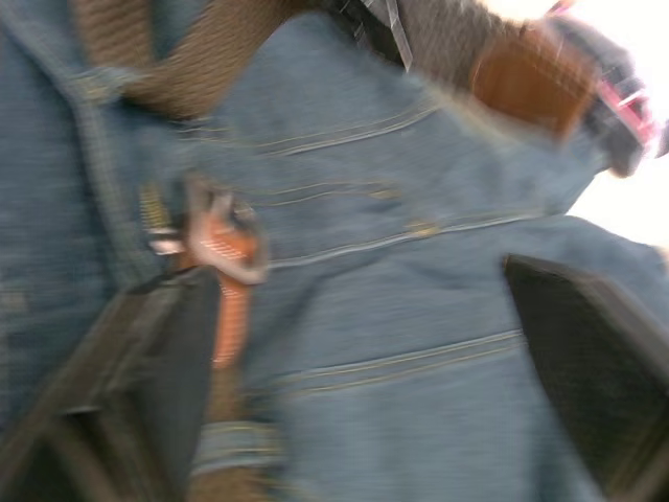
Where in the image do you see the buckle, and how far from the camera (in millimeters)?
[214,246], 164 millimeters

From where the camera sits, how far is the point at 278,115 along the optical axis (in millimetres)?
245

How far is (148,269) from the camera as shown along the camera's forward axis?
6.13 inches

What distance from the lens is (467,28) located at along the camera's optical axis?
13.3cm

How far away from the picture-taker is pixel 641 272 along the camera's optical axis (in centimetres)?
35.6

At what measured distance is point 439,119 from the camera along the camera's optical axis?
1.020ft

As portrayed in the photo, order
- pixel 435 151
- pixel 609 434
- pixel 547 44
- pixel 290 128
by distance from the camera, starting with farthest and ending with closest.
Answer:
1. pixel 435 151
2. pixel 290 128
3. pixel 547 44
4. pixel 609 434

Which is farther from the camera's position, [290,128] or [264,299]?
[290,128]

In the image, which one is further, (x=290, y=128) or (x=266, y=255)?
(x=290, y=128)

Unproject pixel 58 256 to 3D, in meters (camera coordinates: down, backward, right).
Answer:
(0.003, -0.151, -0.102)

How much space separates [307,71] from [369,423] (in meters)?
0.219

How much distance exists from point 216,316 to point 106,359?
3.7cm

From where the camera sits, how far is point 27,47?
0.178 metres

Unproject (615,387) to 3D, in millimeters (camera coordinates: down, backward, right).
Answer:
(22, -64, 44)

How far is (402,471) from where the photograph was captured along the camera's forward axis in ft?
0.607

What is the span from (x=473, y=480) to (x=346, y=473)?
7.2cm

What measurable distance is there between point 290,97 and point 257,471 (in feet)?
0.674

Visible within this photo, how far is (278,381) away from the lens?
0.169 m
